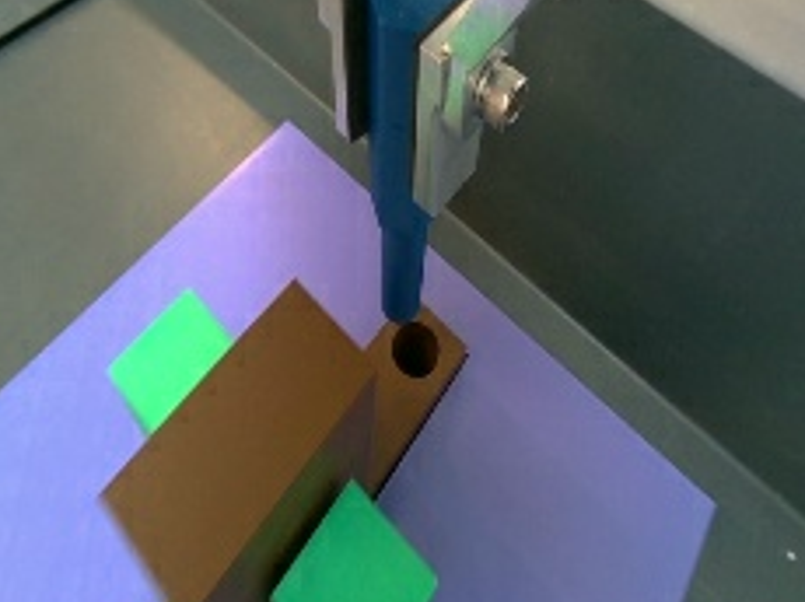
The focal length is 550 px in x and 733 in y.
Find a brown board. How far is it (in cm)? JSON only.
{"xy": [271, 456], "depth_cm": 12.5}
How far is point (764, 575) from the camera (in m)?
0.246
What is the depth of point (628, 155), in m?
0.257
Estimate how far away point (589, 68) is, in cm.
25.4
